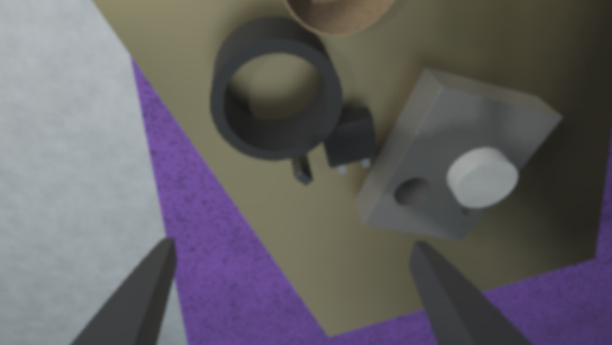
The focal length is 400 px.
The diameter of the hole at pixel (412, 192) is 3.3 centimetres.
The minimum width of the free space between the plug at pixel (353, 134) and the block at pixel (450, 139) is 1.0 centimetres.
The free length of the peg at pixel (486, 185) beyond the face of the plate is 1.9 centimetres.
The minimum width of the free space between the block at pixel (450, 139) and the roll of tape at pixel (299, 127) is 7.1 centimetres.
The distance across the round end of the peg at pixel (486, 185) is 5.0 centimetres.
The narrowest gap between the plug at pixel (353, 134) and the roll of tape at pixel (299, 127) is 0.8 centimetres.
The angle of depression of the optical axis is 52°.
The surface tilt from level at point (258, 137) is 90°.
